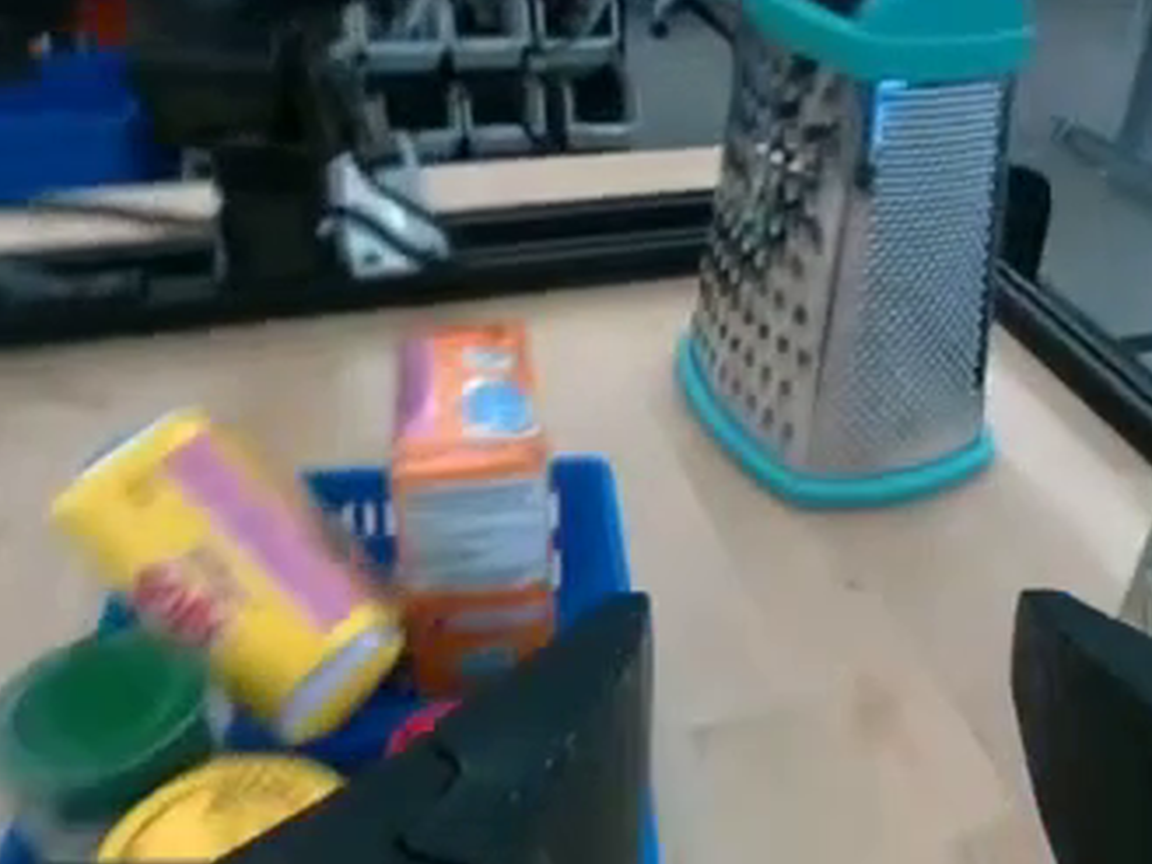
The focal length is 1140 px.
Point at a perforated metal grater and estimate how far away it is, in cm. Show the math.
Pixel: (835, 348)
Opposite edges: (724, 150), (1003, 176)
Apparent size = √((1003 − 724)² + (176 − 150)²) = 280 px
Physical size ≈ 11.6 cm
Distance = focal length × physical size / apparent size = 1140 × 11.6 / 280 = 47.2 cm
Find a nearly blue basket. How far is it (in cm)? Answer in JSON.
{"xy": [351, 487], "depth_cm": 38.1}
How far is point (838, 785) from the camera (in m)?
0.358
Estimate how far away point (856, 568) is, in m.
0.444
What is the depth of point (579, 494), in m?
0.380
